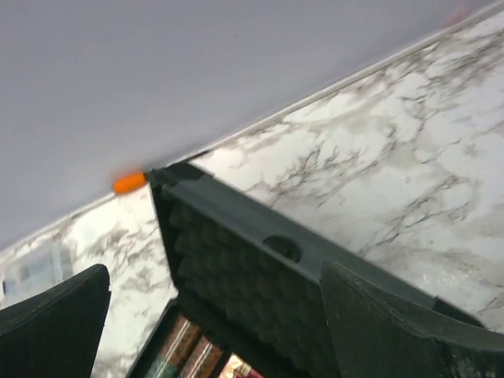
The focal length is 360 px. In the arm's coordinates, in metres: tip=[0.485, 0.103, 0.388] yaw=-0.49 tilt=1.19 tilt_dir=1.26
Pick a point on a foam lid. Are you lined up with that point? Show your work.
Foam lid: at (244, 277)
Going straight down, the gripper lands at: (345, 308)
Error right in the image ≈ -0.082 m
Error up in the image ≈ 0.030 m
Image right, in the arm's axes = (cos(yaw), sin(yaw)) = (cos(-0.49), sin(-0.49)) = (0.882, -0.471)
Image up, in the arm's axes = (-sin(yaw), cos(yaw)) = (0.471, 0.882)
Move = error right × image right + error up × image up = -0.082 × (0.882, -0.471) + 0.030 × (0.471, 0.882) = (-0.058, 0.065) m
Target = tip + move = (0.485, 0.103) + (-0.058, 0.065) = (0.427, 0.168) m
Distance to move = √((-0.058)² + 0.065²) = 0.087 m
Lined up (within 0.02 m)? 0.087 ≥ 0.02, so no
